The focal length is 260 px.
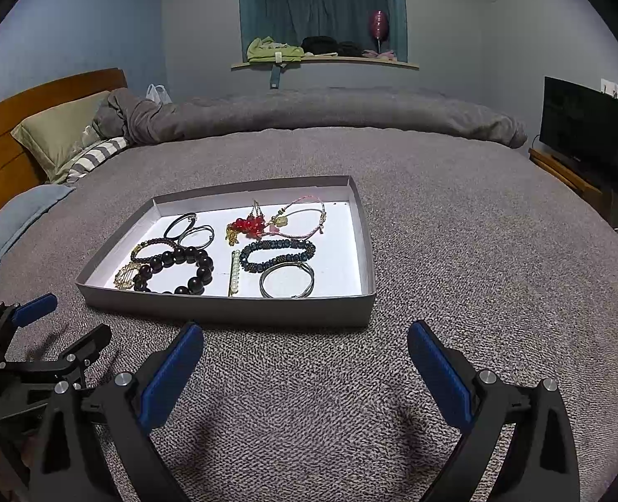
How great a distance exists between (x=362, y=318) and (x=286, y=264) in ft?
0.30

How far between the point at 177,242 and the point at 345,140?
1.549ft

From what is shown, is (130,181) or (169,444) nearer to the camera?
(169,444)

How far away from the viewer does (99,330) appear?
0.13 metres

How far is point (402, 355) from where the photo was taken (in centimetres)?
14.6

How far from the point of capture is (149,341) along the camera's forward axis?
165 mm

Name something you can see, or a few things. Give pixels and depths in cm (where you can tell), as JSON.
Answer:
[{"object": "television", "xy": [587, 128]}, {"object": "large black bead bracelet", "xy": [178, 269]}, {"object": "dark blue bead bracelet", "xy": [279, 253]}, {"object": "silver bangle", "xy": [287, 279]}, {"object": "wooden headboard", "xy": [0, 120]}, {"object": "shallow grey tray", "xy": [223, 308], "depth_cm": 16.5}]

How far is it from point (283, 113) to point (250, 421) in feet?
2.57

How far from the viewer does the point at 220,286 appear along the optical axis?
216 mm

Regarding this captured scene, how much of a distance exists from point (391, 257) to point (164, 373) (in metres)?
0.21

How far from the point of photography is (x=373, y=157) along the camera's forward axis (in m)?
0.47

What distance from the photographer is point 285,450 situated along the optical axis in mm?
105

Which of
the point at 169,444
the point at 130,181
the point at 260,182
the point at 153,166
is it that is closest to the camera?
the point at 169,444

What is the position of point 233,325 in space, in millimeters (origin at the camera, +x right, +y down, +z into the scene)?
(-56, 55, 177)

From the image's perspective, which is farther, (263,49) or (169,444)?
(263,49)

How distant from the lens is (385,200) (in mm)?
322

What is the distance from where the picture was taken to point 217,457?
10.0 centimetres

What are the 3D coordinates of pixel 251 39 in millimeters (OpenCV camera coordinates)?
(-486, -1839, 1601)
